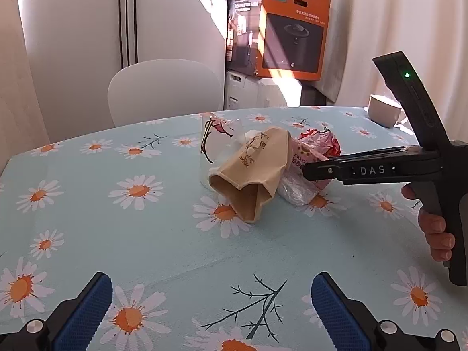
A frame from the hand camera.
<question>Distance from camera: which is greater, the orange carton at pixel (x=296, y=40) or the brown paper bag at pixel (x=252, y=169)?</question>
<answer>The orange carton</answer>
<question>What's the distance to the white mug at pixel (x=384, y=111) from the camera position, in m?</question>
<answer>0.495 m</answer>
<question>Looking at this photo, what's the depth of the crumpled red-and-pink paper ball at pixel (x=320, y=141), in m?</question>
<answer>0.298 m</answer>
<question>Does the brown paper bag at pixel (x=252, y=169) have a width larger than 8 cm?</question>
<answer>No</answer>
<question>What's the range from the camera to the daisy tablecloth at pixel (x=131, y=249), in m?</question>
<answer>0.200 m</answer>
